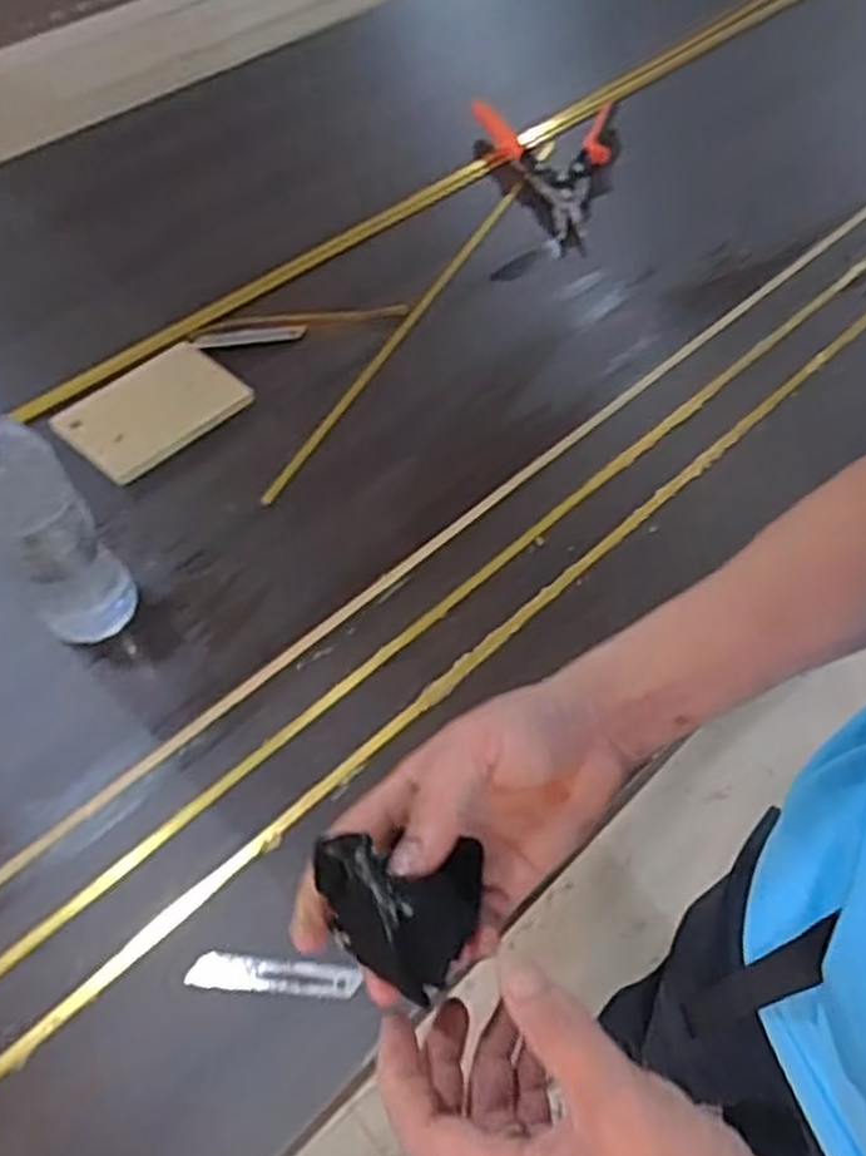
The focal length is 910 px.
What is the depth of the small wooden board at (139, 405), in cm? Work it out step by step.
Opposite edges: (82, 456), (227, 369)
Actual size parallel to the image plane: about 14.7 cm
Size in the image = sqrt((227 - 82)^2 + (456 - 369)^2) = 169 px
Depth = focal length * actual size / size in the image = 910 * 14.7 / 169 = 79.2 cm
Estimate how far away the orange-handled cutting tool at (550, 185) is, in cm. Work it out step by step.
Opposite edges: (473, 102), (581, 252)
Actual size parallel to the image plane: about 20.2 cm
Size in the image = sqrt((581 - 473)^2 + (252 - 102)^2) = 185 px
Depth = focal length * actual size / size in the image = 910 * 20.2 / 185 = 99.4 cm
